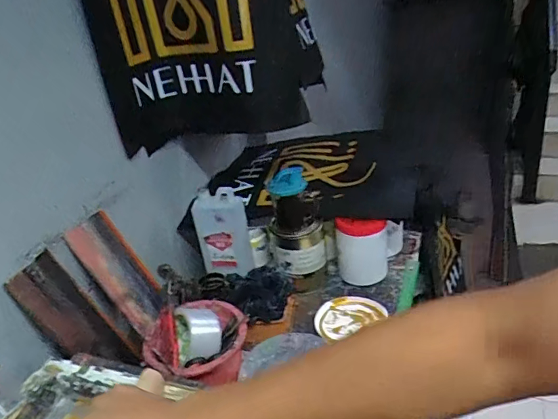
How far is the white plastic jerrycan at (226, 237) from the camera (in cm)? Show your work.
Opposite edges: (225, 187), (242, 276)
Physical size ≈ 19.2 cm
Apparent size = √((242 − 225)² + (276 − 187)²) = 91 px
Focal length ≈ 470 px
Depth = focal length × physical size ÷ apparent size = 470 × 19.2 ÷ 91 = 99.2 cm
